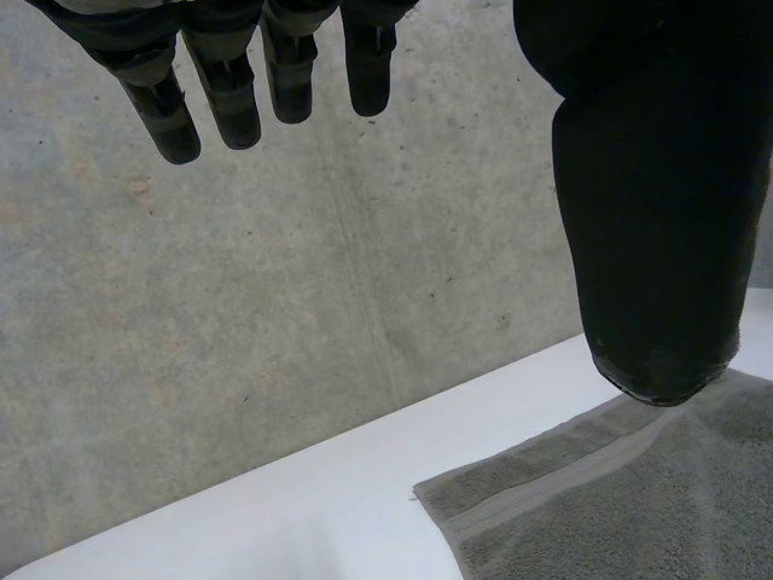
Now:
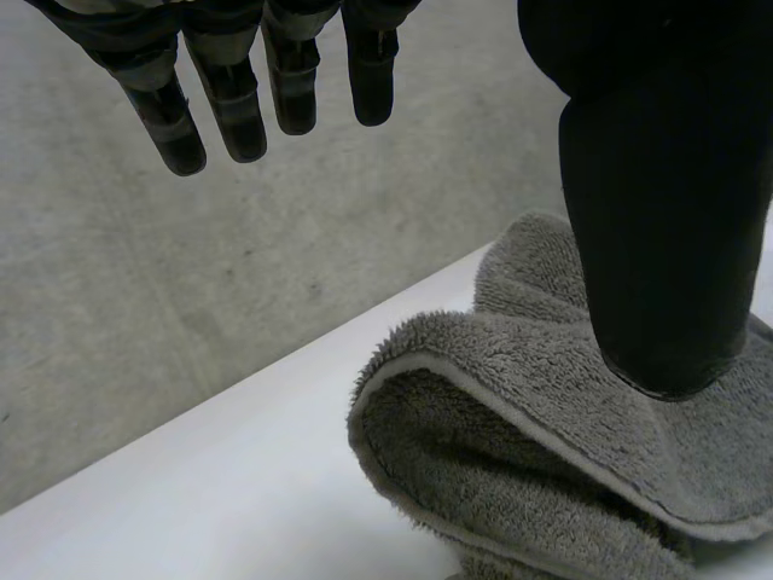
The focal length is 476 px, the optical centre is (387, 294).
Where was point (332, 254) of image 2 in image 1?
[524, 288]
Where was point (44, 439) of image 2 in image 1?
[269, 421]
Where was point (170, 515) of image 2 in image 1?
[404, 527]
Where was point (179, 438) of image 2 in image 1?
[382, 445]
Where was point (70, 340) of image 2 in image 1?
[299, 340]
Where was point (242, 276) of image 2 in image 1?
[442, 300]
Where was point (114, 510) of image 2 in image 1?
[343, 505]
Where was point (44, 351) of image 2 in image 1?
[279, 347]
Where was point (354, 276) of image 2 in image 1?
[541, 311]
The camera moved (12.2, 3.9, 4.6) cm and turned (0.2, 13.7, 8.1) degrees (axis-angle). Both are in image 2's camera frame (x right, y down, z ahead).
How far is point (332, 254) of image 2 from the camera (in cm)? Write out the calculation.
Same point in image 1: (524, 288)
Lens distortion: small
Corrected for the turn = (524, 288) rotated by (-0.2, -13.7, -8.1) degrees = (405, 279)
Shift in x = 405 - 332 = 73 px
Pixels from centre = 405 - 387 = 18 px
Depth = (focal length × move right - pixels from centre × move ahead) / shift = (476 × 12.2 - 18 × 4.6) / 73 = (5807.2 - 82.8) / 73 = 5724.4 / 73 = 78.4 cm
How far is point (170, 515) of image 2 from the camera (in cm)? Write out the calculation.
Same point in image 1: (404, 527)
Lens distortion: small
Corrected for the turn = (404, 527) rotated by (-0.2, -13.7, -8.1) degrees = (323, 535)
Shift in x = 323 - 170 = 153 px
Pixels from centre = 323 - 387 = -64 px
Depth = (focal length × move right - pixels from centre × move ahead) / shift = (476 × 12.2 - (-64) × 4.6) / 153 = (5807.2 - (-294.4)) / 153 = 6101.6 / 153 = 39.9 cm
